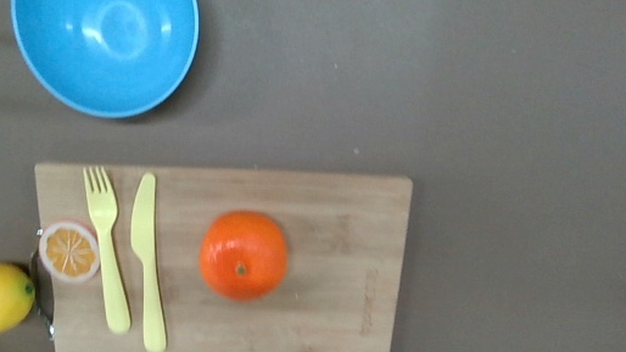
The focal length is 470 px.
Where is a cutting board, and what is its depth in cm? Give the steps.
Position in the image: (307, 346)
Edge pixels: (93, 280), (397, 295)
Span in the image = sqrt((397 - 93)^2 + (295 - 280)^2) = 304 px
Actual span: about 28.4 cm
Depth = focal length * actual span / span in the image = 470 * 28.4 / 304 = 43.9 cm
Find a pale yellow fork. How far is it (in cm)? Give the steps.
Position in the image: (101, 200)
Edge pixels: (97, 167), (121, 333)
Span in the image = sqrt((121 - 97)^2 + (333 - 167)^2) = 168 px
Actual span: about 15.8 cm
Depth = focal length * actual span / span in the image = 470 * 15.8 / 168 = 44.2 cm
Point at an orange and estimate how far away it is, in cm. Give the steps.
Position in the image: (242, 261)
Edge pixels: (243, 211), (243, 300)
Span in the image = 300 - 211 = 89 px
Actual span: about 7.3 cm
Depth = focal length * actual span / span in the image = 470 * 7.3 / 89 = 38.6 cm
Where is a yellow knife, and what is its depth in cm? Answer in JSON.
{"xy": [143, 223], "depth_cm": 42.1}
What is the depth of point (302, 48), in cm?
38.6
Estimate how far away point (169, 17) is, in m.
0.36
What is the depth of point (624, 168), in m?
0.41
